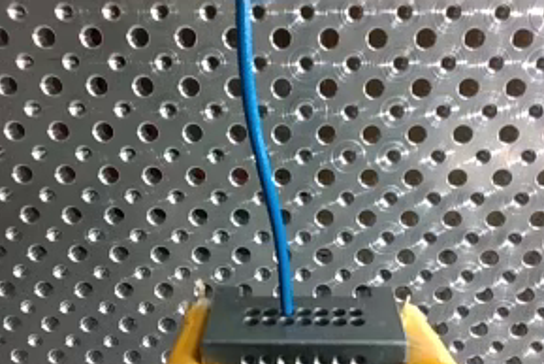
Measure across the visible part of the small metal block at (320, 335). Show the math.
Physical size ≈ 4.0 cm
Edges: (204, 334), (405, 336)
Size in the image = √((405 - 204)² + (336 - 334)²) = 201 px
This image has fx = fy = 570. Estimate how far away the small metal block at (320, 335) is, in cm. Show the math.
Distance from the camera = focal length · physical size / size in the image = 570 · 4.0 / 201 = 11.3 cm
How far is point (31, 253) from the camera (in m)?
0.280
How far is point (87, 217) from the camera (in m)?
0.271
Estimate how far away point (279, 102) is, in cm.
24.9
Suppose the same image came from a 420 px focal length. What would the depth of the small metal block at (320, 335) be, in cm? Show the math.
Distance from the camera = focal length · physical size / size in the image = 420 · 4.0 / 201 = 8.4 cm
